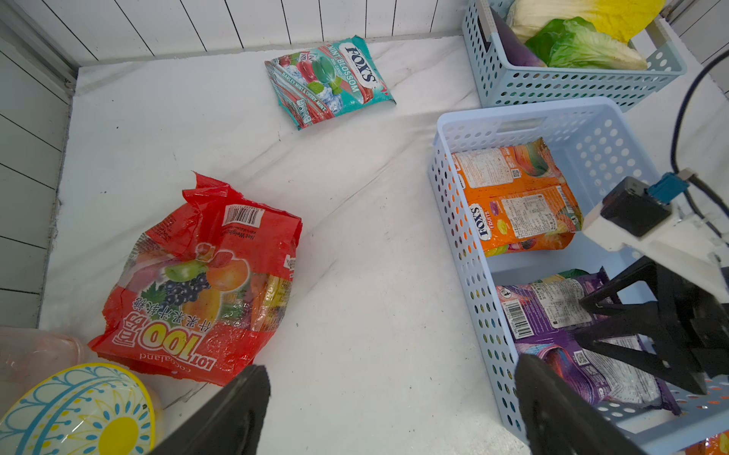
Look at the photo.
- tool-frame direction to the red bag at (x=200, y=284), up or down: down
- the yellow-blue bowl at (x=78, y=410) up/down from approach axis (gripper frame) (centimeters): 14 down
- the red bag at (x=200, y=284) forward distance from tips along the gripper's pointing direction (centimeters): 12
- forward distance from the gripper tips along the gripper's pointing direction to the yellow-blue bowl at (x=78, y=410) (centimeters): 7
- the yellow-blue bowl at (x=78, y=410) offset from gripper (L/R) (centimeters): 26 left
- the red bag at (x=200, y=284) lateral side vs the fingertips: left
